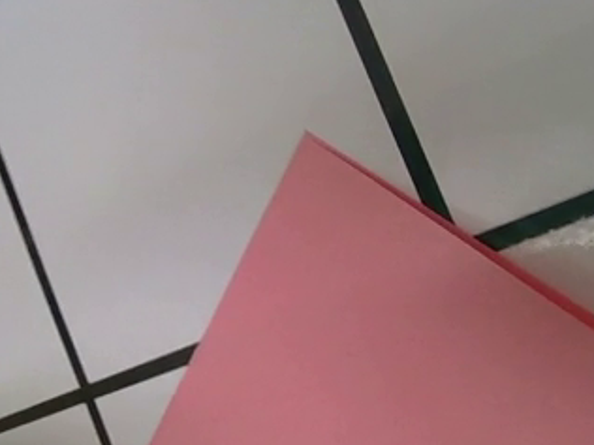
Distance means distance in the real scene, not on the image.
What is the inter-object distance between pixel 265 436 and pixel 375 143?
65 millimetres

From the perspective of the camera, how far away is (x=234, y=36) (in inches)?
5.80

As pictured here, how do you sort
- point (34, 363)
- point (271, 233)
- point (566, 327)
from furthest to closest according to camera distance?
1. point (34, 363)
2. point (271, 233)
3. point (566, 327)

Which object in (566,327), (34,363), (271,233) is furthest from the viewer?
(34,363)

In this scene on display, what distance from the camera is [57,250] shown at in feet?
0.585

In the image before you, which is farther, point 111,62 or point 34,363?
point 34,363

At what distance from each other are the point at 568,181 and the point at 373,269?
0.036 metres

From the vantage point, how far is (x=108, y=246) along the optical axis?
0.557 ft

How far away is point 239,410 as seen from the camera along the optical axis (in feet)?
0.514

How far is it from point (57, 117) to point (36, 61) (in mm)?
15

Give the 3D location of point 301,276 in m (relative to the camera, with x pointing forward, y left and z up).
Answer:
(0.146, -0.001, -0.011)

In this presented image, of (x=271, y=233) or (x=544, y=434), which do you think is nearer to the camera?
(x=544, y=434)

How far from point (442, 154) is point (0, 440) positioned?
147 millimetres

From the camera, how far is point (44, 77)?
174mm

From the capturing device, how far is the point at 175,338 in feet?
0.535

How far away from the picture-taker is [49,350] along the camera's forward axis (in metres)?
0.184

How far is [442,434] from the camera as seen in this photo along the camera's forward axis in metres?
0.135

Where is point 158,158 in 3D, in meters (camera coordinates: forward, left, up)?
(0.160, 0.030, 0.014)

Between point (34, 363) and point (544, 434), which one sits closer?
point (544, 434)

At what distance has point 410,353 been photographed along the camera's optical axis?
0.137 meters

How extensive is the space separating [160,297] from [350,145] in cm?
5.6

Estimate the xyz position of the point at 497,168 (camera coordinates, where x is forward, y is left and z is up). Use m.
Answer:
(0.127, -0.032, 0.009)
